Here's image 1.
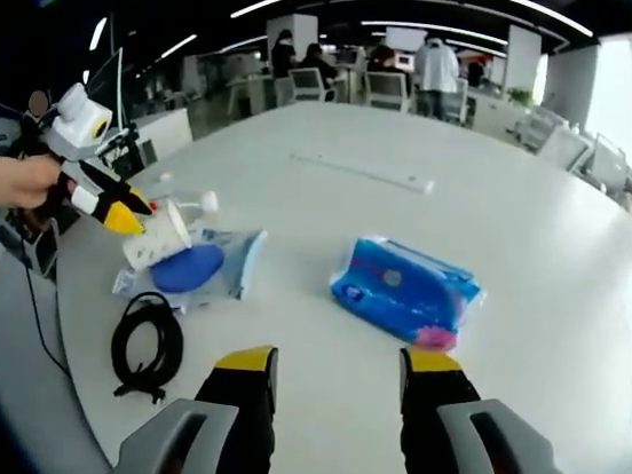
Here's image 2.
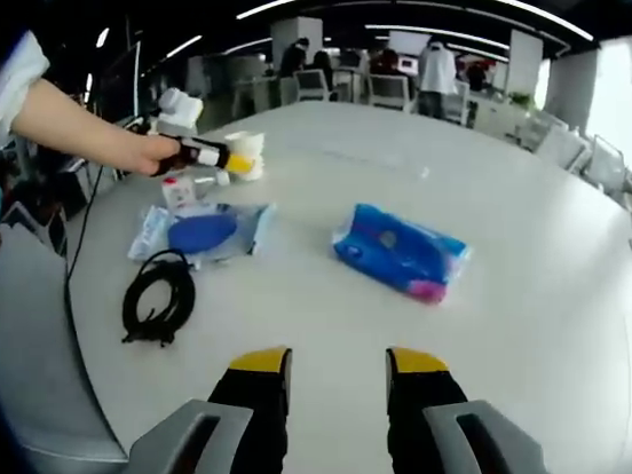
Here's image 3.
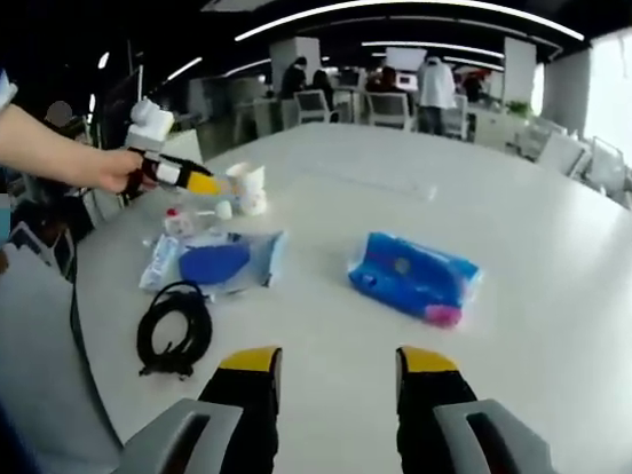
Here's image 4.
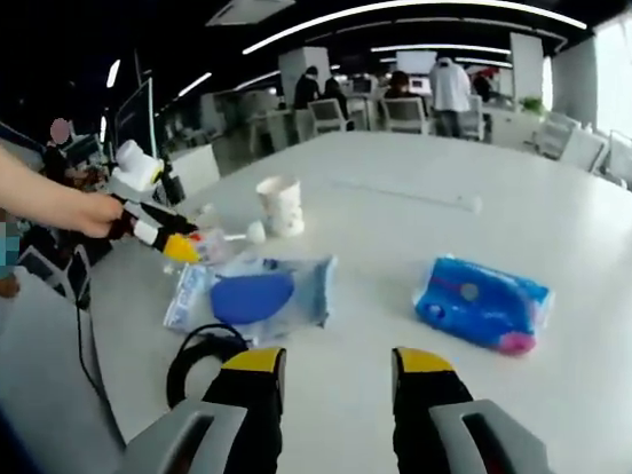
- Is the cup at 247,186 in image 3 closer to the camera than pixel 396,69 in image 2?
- yes
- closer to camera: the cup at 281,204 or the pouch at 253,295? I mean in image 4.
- the pouch
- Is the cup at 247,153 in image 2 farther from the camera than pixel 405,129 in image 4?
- no
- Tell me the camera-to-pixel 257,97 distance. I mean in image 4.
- 173.0 in
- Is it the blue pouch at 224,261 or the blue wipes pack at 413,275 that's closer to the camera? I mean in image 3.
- the blue wipes pack
